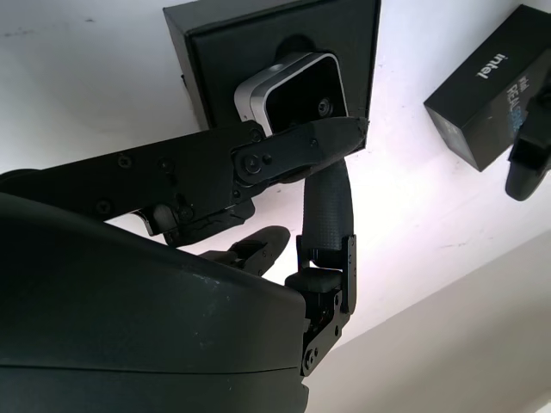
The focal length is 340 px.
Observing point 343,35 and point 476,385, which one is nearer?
point 343,35

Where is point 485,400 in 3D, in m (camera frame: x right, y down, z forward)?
(0.516, 0.490, 0.849)

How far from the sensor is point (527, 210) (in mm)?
595

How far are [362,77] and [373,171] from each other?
0.141 metres

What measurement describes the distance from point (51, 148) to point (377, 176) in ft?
0.800

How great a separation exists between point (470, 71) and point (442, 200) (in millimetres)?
194

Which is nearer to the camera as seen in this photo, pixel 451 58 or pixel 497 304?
pixel 451 58

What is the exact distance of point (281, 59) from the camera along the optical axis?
0.137 m

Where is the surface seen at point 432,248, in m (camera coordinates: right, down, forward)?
(0.226, 0.062, 0.508)

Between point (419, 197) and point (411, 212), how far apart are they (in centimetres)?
2.3

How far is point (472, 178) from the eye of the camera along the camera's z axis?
15.76 inches

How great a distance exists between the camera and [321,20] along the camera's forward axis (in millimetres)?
135

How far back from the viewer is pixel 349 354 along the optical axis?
735 mm

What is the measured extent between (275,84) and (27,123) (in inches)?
4.46

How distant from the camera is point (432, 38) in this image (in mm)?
221

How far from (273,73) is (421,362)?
40.22 inches

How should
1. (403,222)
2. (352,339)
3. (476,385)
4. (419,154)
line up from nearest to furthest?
(419,154)
(403,222)
(352,339)
(476,385)

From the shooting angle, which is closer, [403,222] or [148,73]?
[148,73]

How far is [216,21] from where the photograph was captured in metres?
0.125

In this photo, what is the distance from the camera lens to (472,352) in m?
0.918

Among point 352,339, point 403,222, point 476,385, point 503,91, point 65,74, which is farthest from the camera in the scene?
point 476,385

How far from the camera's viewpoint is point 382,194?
331mm

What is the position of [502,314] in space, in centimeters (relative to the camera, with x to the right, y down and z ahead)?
(62.2, 30.3, 94.7)
